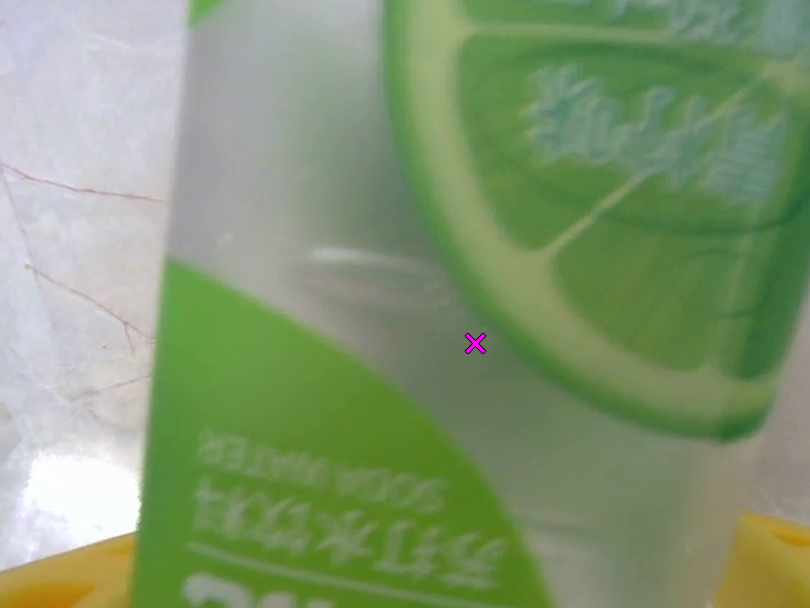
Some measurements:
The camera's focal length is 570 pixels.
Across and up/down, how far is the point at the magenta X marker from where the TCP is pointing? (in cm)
Go 0.1cm right and 4.8cm up.
